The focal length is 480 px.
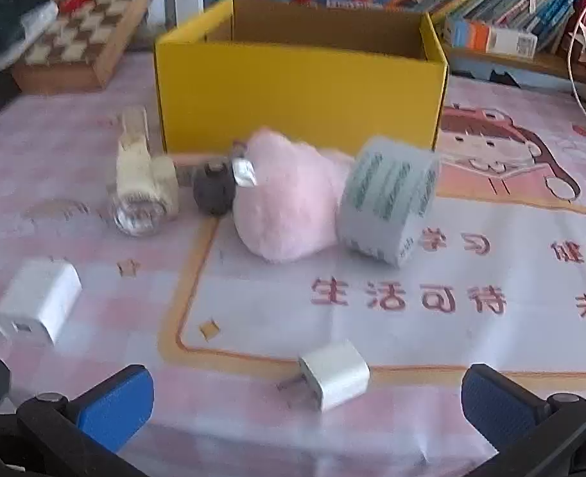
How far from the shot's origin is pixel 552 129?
1.778 feet

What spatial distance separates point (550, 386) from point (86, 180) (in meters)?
0.41

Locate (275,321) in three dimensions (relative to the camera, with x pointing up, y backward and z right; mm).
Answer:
(-51, -292, -11)

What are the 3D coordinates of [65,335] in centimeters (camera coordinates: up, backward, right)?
(-6.0, -27.5, -14.5)

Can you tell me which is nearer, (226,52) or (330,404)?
(330,404)

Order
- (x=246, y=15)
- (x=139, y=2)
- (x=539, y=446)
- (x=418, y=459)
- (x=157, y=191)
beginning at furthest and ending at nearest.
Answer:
(x=139, y=2) > (x=246, y=15) > (x=157, y=191) > (x=418, y=459) > (x=539, y=446)

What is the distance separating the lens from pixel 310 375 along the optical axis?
0.24 meters

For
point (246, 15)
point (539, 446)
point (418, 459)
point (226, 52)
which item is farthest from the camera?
point (246, 15)

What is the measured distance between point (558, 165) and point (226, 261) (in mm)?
378

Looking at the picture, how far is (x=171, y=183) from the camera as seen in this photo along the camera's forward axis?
34.4 cm

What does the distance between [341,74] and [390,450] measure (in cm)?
26.7

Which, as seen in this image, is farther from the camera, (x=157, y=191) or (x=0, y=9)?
(x=0, y=9)

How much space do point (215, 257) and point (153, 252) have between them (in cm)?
4.7

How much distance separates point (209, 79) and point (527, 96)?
49.8 centimetres

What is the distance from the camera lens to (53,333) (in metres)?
0.26

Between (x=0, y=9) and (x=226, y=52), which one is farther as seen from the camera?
(x=0, y=9)

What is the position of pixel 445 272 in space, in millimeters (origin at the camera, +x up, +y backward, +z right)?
(-24, -330, 109)

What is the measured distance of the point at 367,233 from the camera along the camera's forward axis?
11.79 inches

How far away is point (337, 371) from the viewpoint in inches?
9.22

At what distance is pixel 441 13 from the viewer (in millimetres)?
686

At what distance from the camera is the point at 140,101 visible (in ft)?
1.80

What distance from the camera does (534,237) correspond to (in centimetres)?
36.5

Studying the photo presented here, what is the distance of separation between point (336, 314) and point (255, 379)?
69mm
